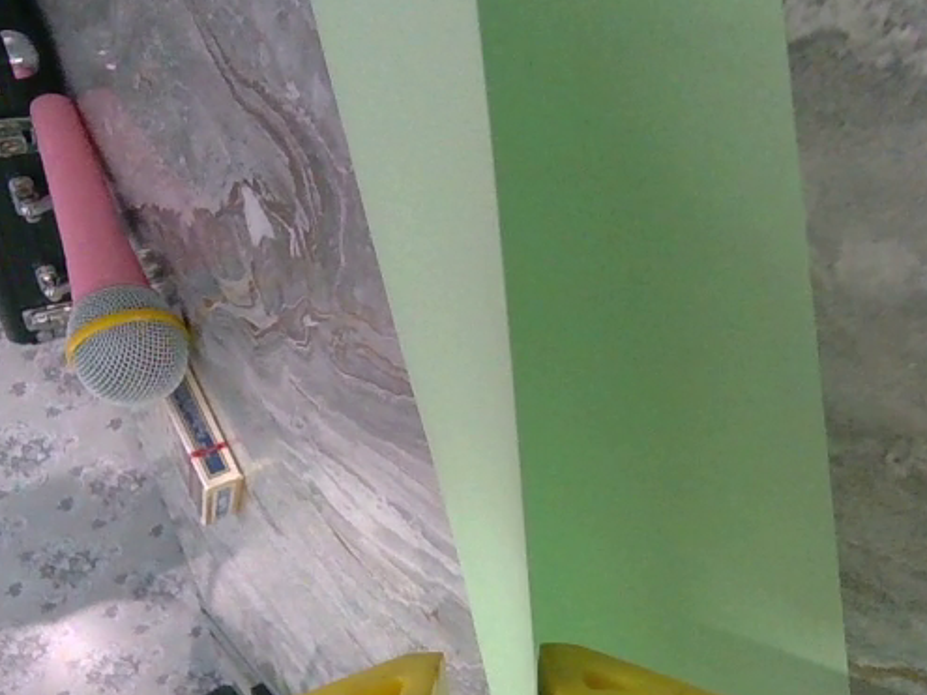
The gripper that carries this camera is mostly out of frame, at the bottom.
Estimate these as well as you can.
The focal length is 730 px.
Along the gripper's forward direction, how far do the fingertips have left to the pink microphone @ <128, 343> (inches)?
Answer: Around 9.0 in to go.
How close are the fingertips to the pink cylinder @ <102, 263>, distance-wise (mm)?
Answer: I'd put it at 316 mm.
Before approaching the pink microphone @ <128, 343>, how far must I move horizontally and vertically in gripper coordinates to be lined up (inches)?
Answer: You'd move 6.1 in to the left and 1.5 in down.
